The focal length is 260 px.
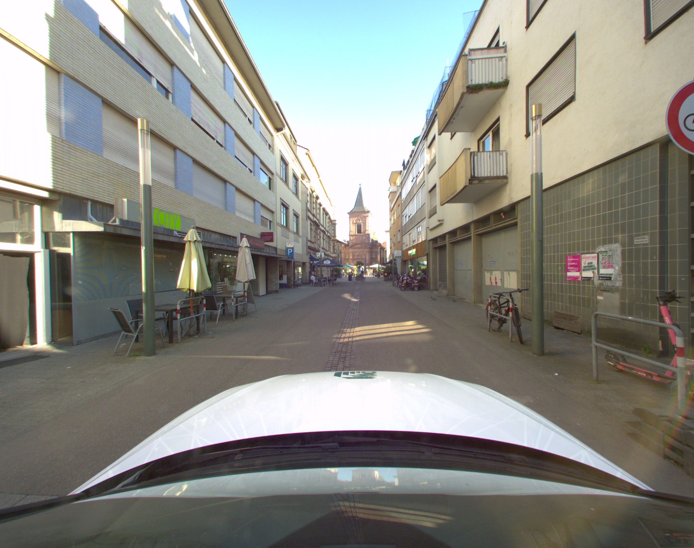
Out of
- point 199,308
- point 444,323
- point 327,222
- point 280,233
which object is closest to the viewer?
point 199,308

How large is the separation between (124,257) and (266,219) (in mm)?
12561

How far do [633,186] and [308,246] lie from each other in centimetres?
2678

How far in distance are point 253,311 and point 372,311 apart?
15.3ft

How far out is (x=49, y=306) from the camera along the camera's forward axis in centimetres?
556

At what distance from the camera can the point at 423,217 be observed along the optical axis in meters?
20.3

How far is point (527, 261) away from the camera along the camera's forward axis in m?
7.93

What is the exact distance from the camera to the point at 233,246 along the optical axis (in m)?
12.8

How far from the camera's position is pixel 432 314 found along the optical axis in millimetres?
9096

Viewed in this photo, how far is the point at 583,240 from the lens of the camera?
5878 millimetres

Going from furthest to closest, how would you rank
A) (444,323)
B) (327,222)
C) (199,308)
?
1. (327,222)
2. (444,323)
3. (199,308)

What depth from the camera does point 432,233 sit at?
1820cm

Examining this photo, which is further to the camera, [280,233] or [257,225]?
[280,233]

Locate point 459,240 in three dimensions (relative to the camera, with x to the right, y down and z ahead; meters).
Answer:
(5.97, -1.75, 14.44)

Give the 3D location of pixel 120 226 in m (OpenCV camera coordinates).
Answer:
(-5.27, -1.03, 5.93)

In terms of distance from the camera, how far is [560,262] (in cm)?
660

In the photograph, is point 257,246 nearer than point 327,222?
Yes

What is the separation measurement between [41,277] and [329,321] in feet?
21.6

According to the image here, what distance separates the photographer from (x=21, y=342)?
5.36 meters

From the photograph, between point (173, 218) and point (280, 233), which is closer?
point (173, 218)

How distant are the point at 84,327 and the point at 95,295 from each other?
2.38 ft

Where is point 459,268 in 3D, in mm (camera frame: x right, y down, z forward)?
(6064, -209, 14603)

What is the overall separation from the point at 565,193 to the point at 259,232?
47.8ft
